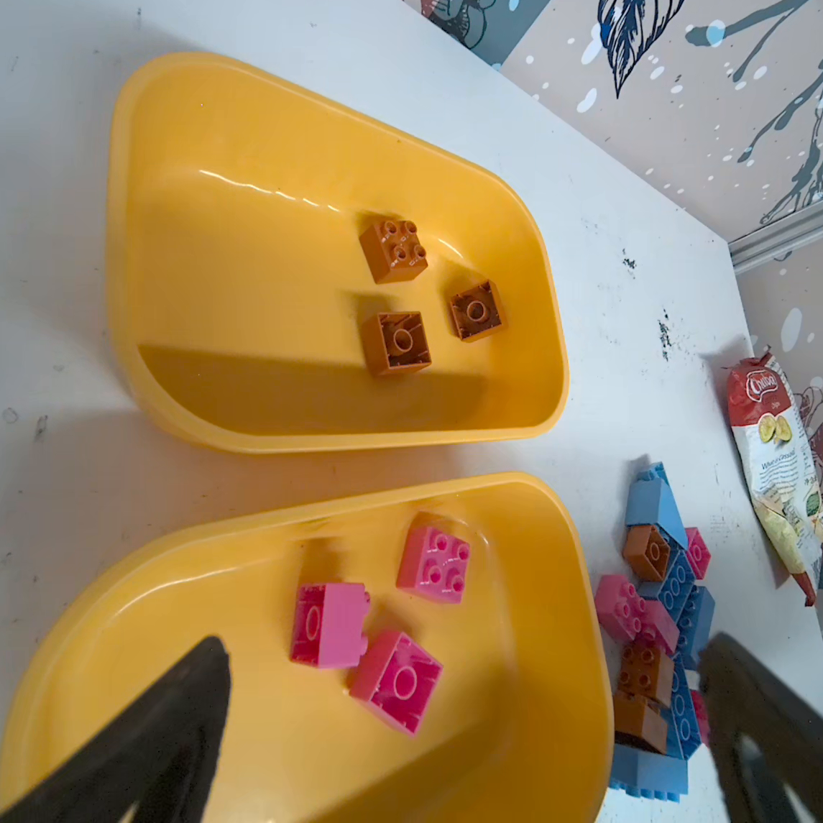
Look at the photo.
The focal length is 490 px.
Comparing the small brown lego located at (391,333) with the studded pink cube located at (434,563), the object farther away from the gripper's fingertips is the small brown lego.
Side of the gripper the pink lego located at (333,605) is on (as seen in the image): left
Along the image's vertical axis, the small brown lego located at (391,333) is displaced from the pink lego located at (333,605) in this direction: up.
